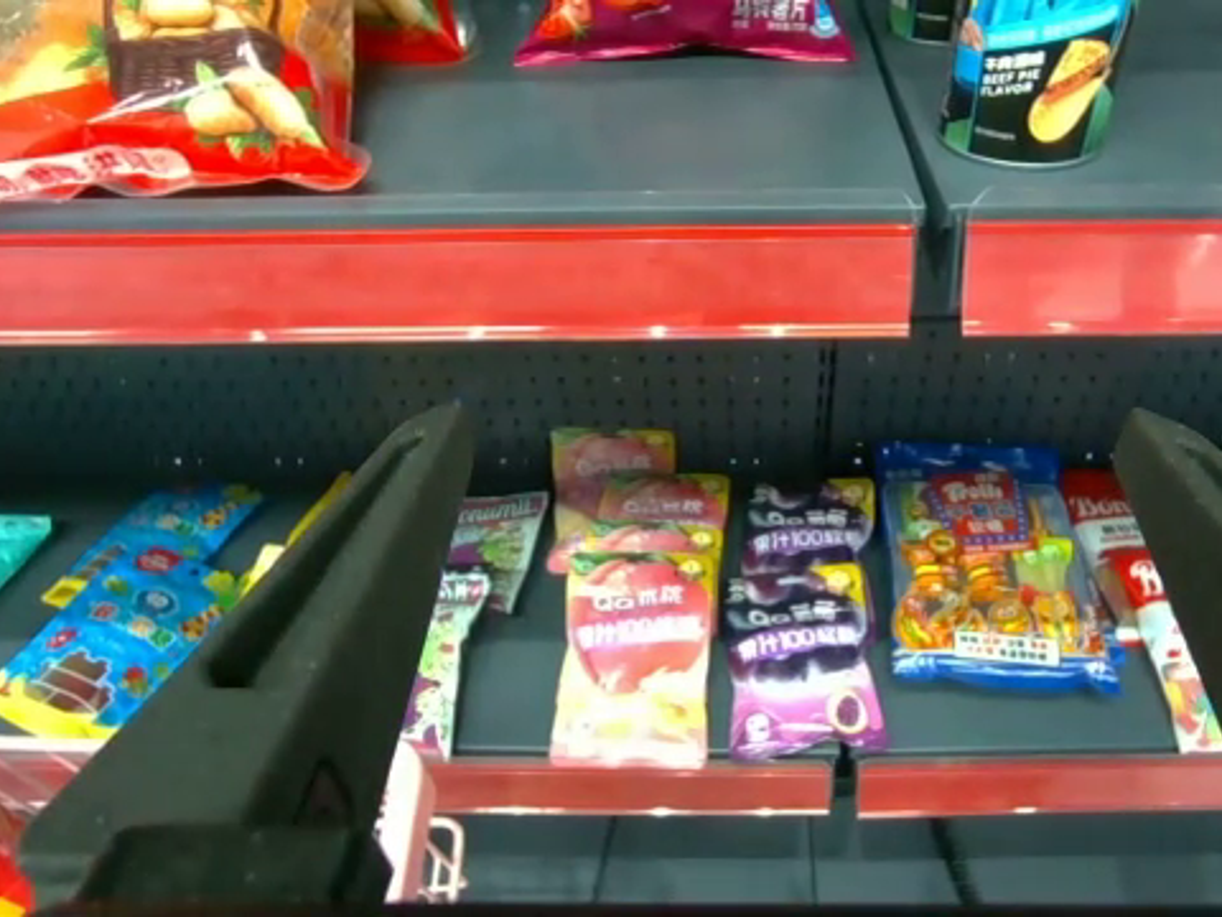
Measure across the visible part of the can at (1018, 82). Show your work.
Real size ≈ 5.9 cm
Opposite edges: (950, 82), (1113, 82)
Apparent size = 1113 - 950 = 163 px
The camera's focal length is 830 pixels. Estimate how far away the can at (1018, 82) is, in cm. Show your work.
Distance = focal length * real size / apparent size = 830 * 5.9 / 163 = 30.0 cm
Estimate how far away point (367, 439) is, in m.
0.757
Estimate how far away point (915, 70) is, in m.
0.400
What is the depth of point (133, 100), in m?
0.303
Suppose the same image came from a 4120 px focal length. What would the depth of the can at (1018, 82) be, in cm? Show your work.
Distance = focal length * real size / apparent size = 4120 * 5.9 / 163 = 149.1 cm
